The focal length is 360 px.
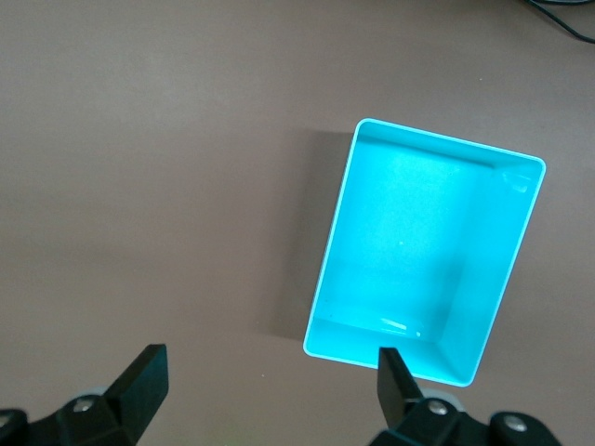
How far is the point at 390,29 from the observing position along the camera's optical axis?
1.671ft

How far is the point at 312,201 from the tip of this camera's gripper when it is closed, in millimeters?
404

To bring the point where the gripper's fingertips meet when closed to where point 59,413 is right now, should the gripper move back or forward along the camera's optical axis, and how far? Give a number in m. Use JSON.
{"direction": "back", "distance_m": 0.060}

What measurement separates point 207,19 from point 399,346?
1.864 feet

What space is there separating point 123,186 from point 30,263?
0.209 m

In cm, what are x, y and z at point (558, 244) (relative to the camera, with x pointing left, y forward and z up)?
(-40.6, 55.9, -3.2)

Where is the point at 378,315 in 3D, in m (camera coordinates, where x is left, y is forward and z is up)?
(-0.128, 0.584, -0.148)

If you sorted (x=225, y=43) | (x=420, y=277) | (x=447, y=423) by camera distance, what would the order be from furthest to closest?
(x=420, y=277) > (x=225, y=43) > (x=447, y=423)

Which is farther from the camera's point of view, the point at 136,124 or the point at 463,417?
the point at 136,124

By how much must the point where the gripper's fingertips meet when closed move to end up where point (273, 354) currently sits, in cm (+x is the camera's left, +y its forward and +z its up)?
(3.3, 43.8, -15.8)

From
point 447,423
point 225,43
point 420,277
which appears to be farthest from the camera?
point 420,277

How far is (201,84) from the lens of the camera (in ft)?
1.733

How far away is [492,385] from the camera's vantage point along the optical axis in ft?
1.981

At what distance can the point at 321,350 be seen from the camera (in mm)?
497

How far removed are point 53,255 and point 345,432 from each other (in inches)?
22.70

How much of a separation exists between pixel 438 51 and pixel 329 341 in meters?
0.449

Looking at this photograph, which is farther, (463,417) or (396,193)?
(396,193)

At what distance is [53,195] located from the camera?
0.562m

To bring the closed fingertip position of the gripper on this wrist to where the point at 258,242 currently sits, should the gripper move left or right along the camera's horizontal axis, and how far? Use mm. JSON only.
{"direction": "left", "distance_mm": 54}

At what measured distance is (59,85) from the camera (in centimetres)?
53.3

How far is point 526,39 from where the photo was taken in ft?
1.665

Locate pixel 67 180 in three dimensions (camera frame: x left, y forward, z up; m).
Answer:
(0.364, 0.558, 0.068)

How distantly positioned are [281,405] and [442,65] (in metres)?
0.602

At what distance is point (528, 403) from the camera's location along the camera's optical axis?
608 mm

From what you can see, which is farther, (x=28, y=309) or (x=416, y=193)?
(x=28, y=309)

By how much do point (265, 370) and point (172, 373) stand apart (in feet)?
0.526

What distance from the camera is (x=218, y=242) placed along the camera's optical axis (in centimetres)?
57.0
